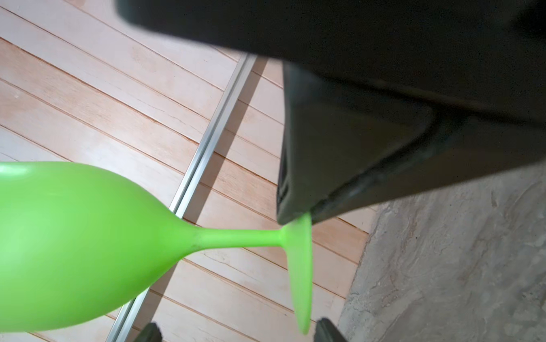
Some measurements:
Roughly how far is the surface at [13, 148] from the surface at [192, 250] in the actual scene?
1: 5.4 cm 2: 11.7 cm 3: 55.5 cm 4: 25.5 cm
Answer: 3
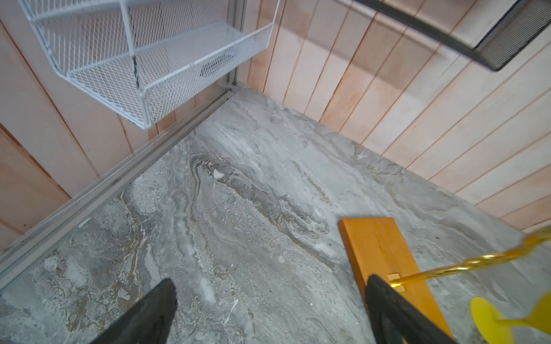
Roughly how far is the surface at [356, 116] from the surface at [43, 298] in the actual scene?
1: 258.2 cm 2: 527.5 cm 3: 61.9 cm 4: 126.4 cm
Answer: 3
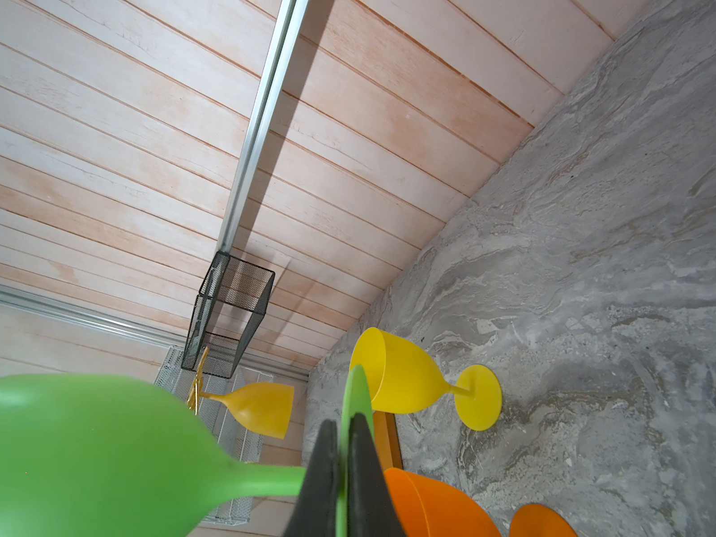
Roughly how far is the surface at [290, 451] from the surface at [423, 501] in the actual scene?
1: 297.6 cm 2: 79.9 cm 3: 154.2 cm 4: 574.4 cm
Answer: 2
